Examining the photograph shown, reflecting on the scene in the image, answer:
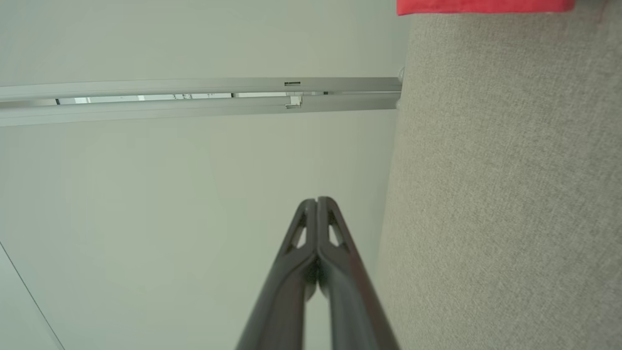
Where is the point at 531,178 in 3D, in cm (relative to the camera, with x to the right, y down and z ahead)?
(13.8, 0.2, 19.3)

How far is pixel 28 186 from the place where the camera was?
1.864 ft

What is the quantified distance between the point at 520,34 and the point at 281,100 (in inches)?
16.64

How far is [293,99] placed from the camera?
568 millimetres

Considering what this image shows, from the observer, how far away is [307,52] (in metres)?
0.541

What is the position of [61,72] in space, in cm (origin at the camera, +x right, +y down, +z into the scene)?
(-41.6, -17.1, 50.0)

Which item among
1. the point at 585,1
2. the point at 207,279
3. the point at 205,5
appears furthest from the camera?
the point at 207,279

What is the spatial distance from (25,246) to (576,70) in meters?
0.894

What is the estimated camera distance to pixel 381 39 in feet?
1.793

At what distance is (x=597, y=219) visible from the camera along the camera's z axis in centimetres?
15.3

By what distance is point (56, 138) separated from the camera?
540 mm

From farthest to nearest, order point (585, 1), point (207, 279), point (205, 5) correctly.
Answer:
point (207, 279) > point (205, 5) > point (585, 1)

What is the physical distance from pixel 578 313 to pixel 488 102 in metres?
0.145

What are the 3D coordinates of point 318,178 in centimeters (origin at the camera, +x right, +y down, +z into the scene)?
(1.6, 0.7, 63.6)

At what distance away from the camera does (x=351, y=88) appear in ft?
1.867

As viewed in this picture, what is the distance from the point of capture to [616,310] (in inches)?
5.71

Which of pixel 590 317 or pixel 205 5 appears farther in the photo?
pixel 205 5

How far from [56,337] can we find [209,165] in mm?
621

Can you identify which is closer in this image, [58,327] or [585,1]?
[585,1]

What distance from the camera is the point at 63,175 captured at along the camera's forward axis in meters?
0.568

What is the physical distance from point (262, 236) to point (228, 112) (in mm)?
277

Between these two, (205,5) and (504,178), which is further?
(205,5)

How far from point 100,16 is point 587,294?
65.6 centimetres
